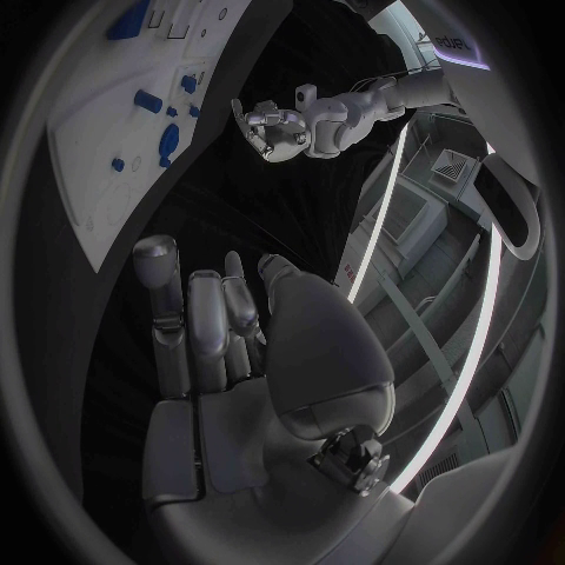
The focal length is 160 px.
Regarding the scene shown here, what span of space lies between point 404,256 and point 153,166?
2.691 metres

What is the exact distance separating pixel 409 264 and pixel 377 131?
1.830 meters

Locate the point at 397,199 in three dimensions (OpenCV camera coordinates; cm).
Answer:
(197.3, -110.7, 205.2)

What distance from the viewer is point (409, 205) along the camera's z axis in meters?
1.887

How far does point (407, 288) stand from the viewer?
77.48 inches

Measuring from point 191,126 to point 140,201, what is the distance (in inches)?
6.83

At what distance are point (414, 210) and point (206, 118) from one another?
2795mm

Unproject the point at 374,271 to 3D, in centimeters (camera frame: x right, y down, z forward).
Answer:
(148.4, -14.6, 216.7)

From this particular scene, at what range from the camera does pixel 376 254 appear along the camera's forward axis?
88.77 inches

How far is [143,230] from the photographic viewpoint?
263 mm

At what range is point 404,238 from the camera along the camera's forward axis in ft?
6.326

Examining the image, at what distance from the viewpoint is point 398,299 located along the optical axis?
1.791 meters

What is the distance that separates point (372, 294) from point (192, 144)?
2.482 metres

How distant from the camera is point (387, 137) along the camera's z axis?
86.5cm

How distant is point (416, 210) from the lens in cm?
179.0

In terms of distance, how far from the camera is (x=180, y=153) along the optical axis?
27.9cm

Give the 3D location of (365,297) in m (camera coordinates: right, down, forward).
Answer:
(1.300, 0.165, 2.149)

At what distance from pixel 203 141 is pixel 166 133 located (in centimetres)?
30.0
